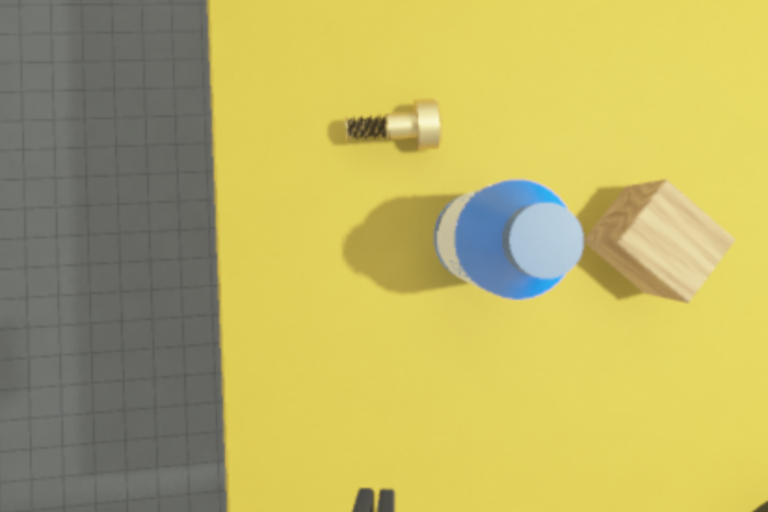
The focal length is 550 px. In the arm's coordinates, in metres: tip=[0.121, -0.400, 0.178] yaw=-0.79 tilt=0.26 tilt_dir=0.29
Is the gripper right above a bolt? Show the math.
Bolt: at (402, 125)
Spot straight below the gripper: (368, 318)
Offset right in the picture ≈ 0.018 m
Offset up in the picture ≈ 0.116 m
Picture right, in the arm's axes = (cos(yaw), sin(yaw)) = (cos(-0.79), sin(-0.79)) = (0.704, -0.710)
Picture up, in the arm's axes = (-sin(yaw), cos(yaw)) = (0.710, 0.704)
Move = offset right · picture right + offset up · picture up = 0.018 · (0.704, -0.710) + 0.116 · (0.710, 0.704) = (0.095, 0.069) m
Target = tip + move = (0.121, -0.400) + (0.095, 0.069) = (0.216, -0.331) m
Distance to move = √(0.095² + 0.069²) = 0.117 m
Lined up (within 0.02 m)? 0.117 ≥ 0.02, so no
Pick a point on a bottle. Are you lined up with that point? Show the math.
Bottle: at (523, 239)
Spot straight below the gripper: (368, 318)
Offset right in the picture ≈ 0.059 m
Offset up in the picture ≈ 0.051 m
Picture right, in the arm's axes = (cos(yaw), sin(yaw)) = (cos(-0.79), sin(-0.79)) = (0.704, -0.710)
Picture up, in the arm's axes = (-sin(yaw), cos(yaw)) = (0.710, 0.704)
Move = offset right · picture right + offset up · picture up = 0.059 · (0.704, -0.710) + 0.051 · (0.710, 0.704) = (0.078, -0.006) m
Target = tip + move = (0.121, -0.400) + (0.078, -0.006) = (0.199, -0.406) m
Distance to move = √(0.078² + (-0.006)²) = 0.078 m
Lined up (within 0.02 m)? 0.078 ≥ 0.02, so no
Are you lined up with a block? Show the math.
Block: at (659, 241)
Spot straight below the gripper: (368, 318)
Offset right in the picture ≈ 0.162 m
Offset up in the picture ≈ 0.050 m
Picture right, in the arm's axes = (cos(yaw), sin(yaw)) = (cos(-0.79), sin(-0.79)) = (0.704, -0.710)
Picture up, in the arm's axes = (-sin(yaw), cos(yaw)) = (0.710, 0.704)
Move = offset right · picture right + offset up · picture up = 0.162 · (0.704, -0.710) + 0.050 · (0.710, 0.704) = (0.150, -0.080) m
Target = tip + move = (0.121, -0.400) + (0.150, -0.080) = (0.271, -0.480) m
Distance to move = √(0.150² + (-0.080)²) = 0.170 m
Lined up (within 0.02 m)? 0.170 ≥ 0.02, so no
